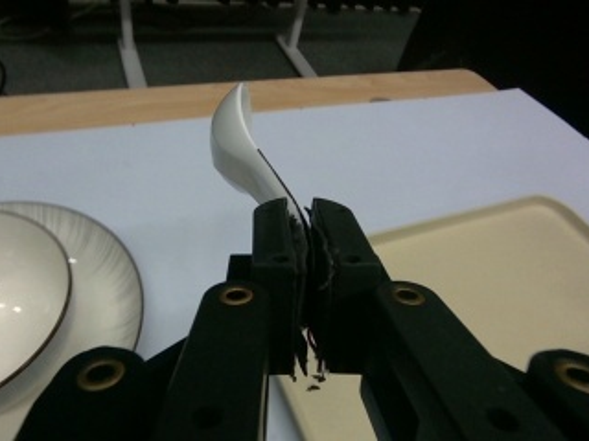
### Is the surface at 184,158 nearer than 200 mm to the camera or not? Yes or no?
no

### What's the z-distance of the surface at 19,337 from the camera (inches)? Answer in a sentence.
From where the picture was taken, the surface at 19,337 is about 8.9 in away.

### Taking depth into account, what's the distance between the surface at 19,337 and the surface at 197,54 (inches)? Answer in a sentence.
The 3D distance between the surface at 19,337 and the surface at 197,54 comes to 66.1 in.

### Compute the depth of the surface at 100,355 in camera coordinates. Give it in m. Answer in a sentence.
From the viewpoint of this photo, the surface at 100,355 is 0.058 m away.

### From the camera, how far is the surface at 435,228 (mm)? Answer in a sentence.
Seen from the camera, the surface at 435,228 lies at a depth of 391 mm.

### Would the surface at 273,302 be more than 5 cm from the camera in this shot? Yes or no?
yes

